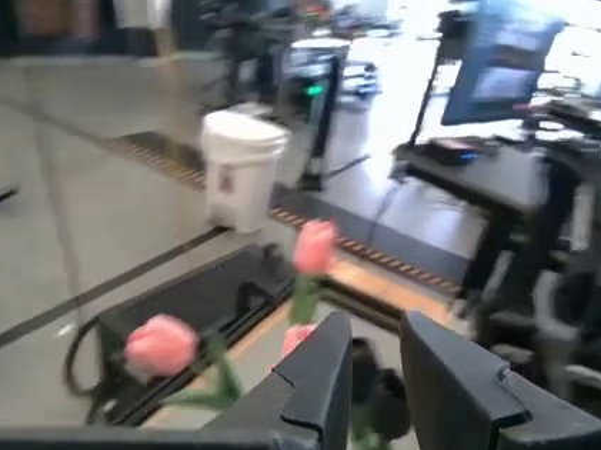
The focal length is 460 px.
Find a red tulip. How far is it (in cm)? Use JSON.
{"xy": [163, 343], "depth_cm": 30.6}
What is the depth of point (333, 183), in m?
3.745
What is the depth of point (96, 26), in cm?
475.3
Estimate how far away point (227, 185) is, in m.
2.621
